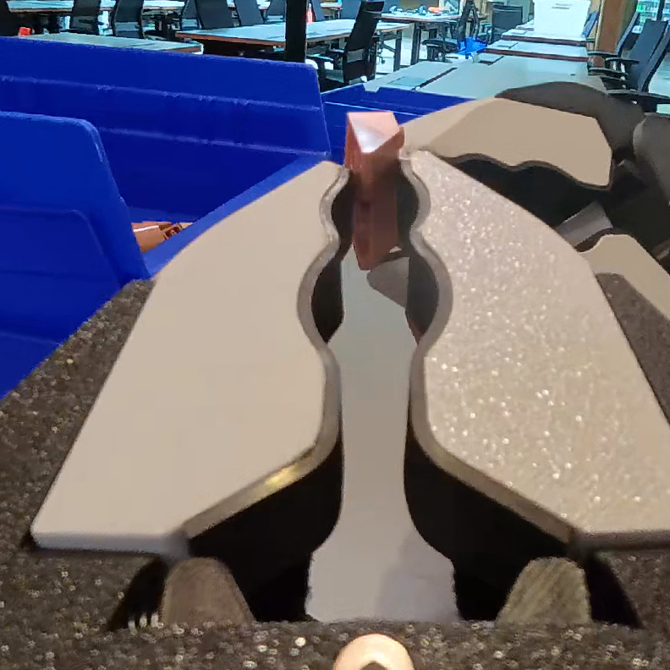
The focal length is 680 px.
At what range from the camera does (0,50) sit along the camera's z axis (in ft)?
1.410

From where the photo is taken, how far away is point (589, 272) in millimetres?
93

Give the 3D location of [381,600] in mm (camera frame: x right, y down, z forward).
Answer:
(20, 97, 285)

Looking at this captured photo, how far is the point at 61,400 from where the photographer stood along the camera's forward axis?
0.082m

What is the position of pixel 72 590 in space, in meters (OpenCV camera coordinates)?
(-0.022, 0.021, 0.066)

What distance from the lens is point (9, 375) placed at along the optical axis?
261mm

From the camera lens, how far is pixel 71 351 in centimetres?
8.7

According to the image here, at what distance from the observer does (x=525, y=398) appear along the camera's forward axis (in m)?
0.078

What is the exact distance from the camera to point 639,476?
70mm

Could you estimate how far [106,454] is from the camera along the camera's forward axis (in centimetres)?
7.6
